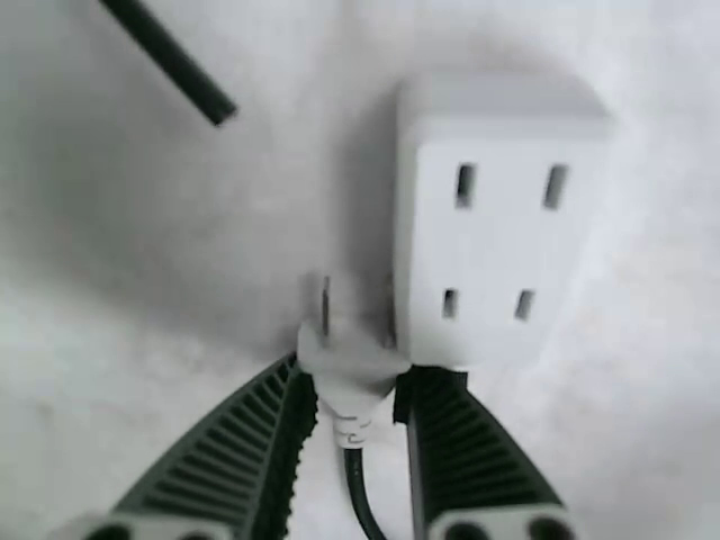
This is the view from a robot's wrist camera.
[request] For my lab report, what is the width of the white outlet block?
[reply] Approx. 3.2 centimeters
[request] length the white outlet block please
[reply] Approx. 5.6 centimeters
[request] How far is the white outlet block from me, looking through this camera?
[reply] Approx. 7.9 centimeters
